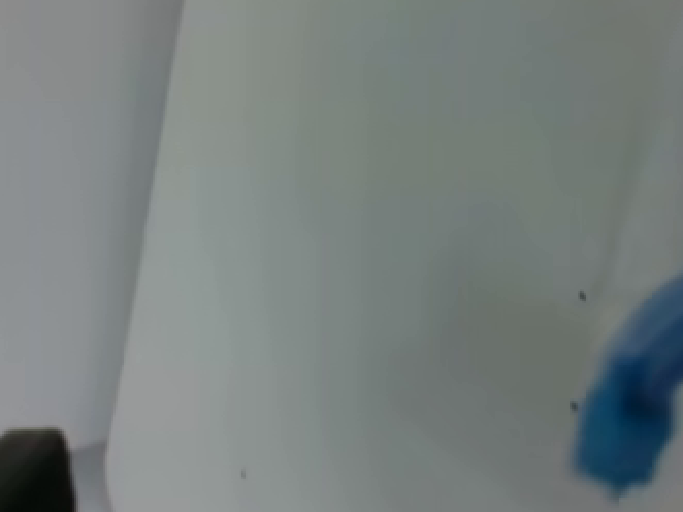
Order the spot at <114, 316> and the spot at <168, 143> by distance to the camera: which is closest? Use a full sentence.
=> Between the spot at <168, 143> and the spot at <114, 316>, the nearer to the camera turns out to be the spot at <168, 143>.
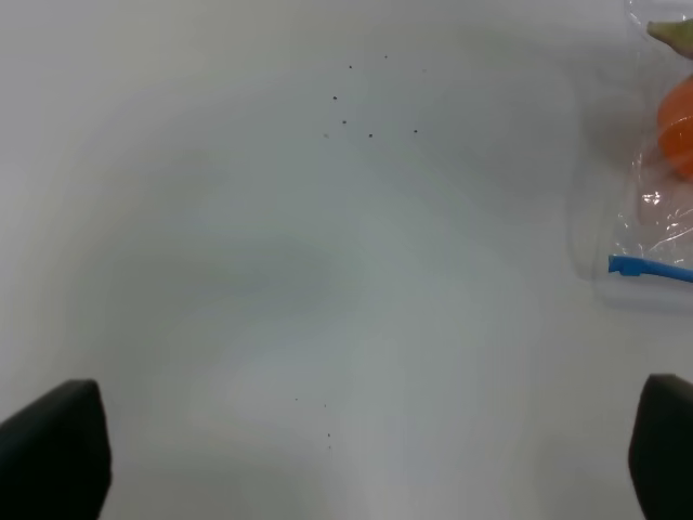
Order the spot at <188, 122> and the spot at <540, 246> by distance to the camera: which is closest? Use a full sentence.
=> Between the spot at <540, 246> and the spot at <188, 122>, the nearer to the camera turns out to be the spot at <540, 246>.
